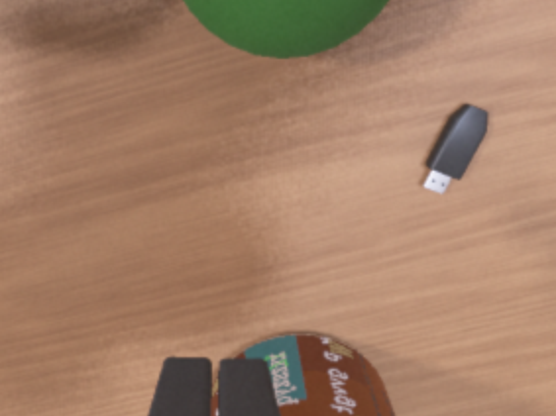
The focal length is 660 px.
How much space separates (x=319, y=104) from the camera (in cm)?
23.2

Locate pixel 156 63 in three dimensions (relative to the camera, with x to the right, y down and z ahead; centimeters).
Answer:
(-4.2, -4.9, 22.3)

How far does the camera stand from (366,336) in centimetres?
26.7

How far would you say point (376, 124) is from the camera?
0.775 ft

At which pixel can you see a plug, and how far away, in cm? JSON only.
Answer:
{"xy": [456, 146], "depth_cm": 23.3}

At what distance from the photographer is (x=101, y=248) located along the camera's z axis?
0.245 m

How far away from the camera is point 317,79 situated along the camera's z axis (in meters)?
0.229

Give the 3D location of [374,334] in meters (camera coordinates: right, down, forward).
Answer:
(0.037, 0.050, 0.267)

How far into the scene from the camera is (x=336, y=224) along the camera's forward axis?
0.249m

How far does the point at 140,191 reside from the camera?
0.238 m

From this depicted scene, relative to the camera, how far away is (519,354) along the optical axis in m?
0.274
